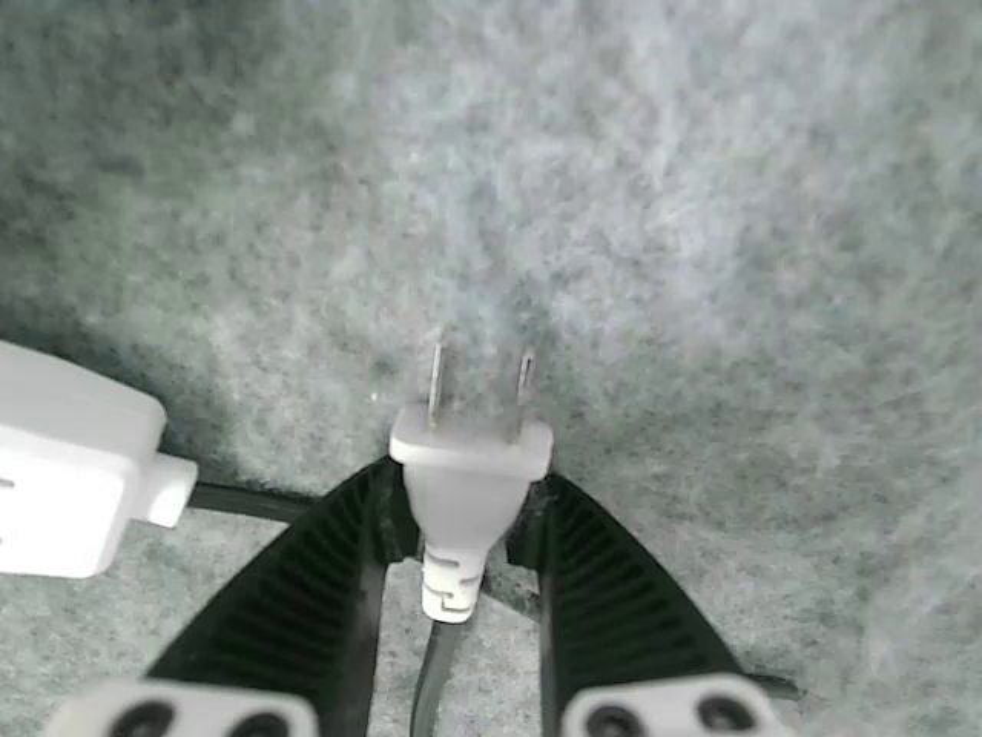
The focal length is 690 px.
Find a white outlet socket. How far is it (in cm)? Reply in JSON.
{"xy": [69, 484], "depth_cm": 10.4}
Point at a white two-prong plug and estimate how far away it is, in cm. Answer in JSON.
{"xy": [468, 449], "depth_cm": 11.5}
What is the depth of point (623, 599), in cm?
9.5
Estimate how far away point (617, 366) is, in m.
0.115
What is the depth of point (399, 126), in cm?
9.8
